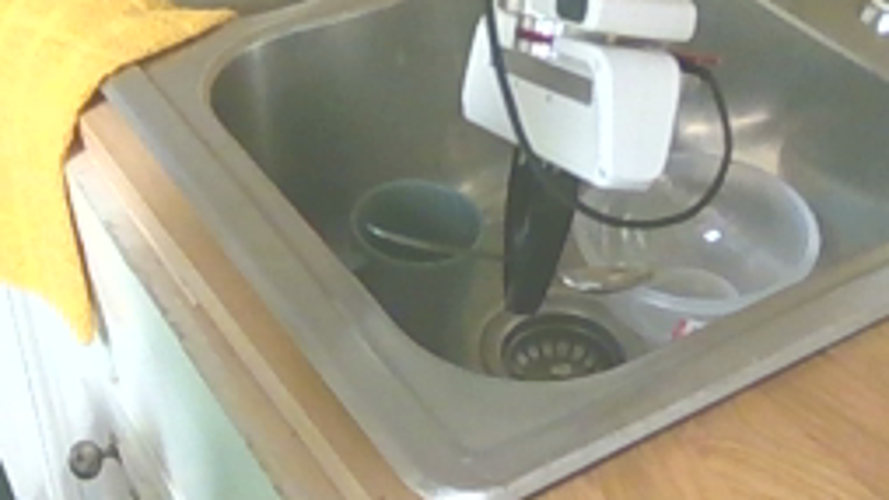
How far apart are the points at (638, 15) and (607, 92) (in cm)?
4.4
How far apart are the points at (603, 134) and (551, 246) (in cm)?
11.9
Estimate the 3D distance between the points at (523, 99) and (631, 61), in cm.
10.7
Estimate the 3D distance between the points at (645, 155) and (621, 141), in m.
0.017
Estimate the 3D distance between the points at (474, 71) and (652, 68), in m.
0.182
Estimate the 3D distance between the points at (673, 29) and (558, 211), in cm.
13.7
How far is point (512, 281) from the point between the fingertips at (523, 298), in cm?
1.6
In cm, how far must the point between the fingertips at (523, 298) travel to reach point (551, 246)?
4.1
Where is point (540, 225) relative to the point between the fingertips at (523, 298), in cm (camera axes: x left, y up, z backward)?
-0.8, 4.6, 2.9
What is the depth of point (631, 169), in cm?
72.0
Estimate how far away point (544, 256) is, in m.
0.814
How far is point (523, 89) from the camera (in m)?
0.811
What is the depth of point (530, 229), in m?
0.807
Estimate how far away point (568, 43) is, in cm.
74.0
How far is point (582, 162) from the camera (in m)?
0.737
